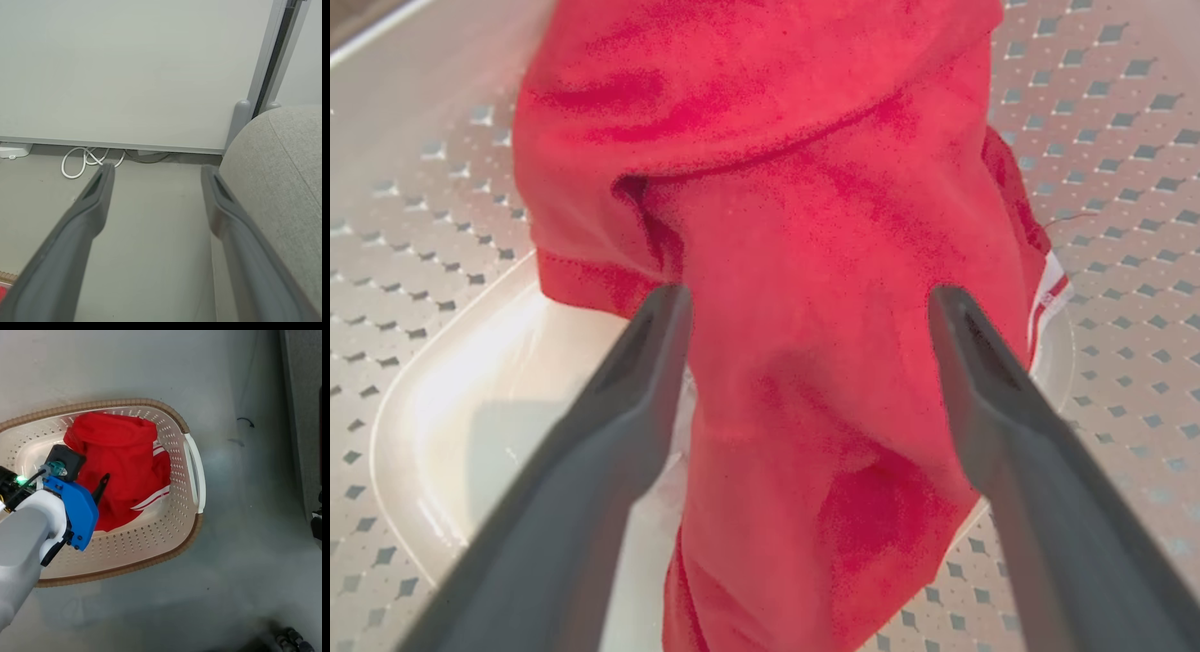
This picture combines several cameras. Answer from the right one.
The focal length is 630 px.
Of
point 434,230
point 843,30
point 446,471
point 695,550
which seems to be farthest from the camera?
point 446,471

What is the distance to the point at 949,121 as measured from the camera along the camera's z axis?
0.14 meters

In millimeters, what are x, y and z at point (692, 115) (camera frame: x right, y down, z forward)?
(-15, -43, 127)

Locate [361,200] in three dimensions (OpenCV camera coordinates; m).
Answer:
(-0.093, -0.030, 0.152)

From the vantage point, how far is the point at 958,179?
0.487ft

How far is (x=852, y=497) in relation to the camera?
0.16 meters

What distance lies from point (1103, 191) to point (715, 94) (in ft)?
0.48

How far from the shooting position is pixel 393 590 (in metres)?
0.21

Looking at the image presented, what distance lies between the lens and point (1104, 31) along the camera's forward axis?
0.528ft

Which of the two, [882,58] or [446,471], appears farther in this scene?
[446,471]

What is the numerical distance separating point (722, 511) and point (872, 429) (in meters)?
0.04

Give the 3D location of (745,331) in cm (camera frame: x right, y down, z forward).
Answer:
(-0.4, 0.1, 13.1)

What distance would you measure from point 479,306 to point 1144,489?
9.09 inches

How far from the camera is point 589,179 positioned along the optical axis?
0.423ft

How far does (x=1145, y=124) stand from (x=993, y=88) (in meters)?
0.05

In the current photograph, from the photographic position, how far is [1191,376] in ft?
0.64

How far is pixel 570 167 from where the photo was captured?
13.0cm

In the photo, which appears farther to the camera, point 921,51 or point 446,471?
point 446,471

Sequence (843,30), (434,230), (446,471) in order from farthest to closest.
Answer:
(446,471) → (434,230) → (843,30)

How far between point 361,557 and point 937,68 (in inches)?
8.53

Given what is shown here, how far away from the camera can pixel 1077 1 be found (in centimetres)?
15.9

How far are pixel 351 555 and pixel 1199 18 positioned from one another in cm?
27.9

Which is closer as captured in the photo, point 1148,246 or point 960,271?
point 960,271
